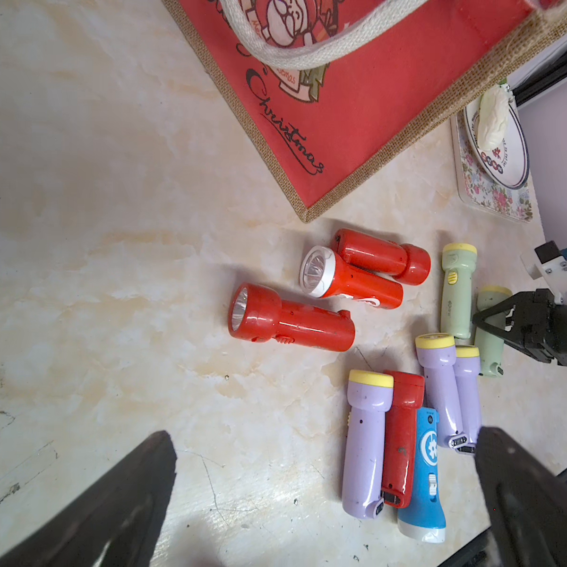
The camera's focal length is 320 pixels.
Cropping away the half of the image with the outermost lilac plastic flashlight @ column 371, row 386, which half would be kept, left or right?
Left
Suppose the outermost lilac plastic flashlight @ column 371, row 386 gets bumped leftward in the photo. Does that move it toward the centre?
Yes
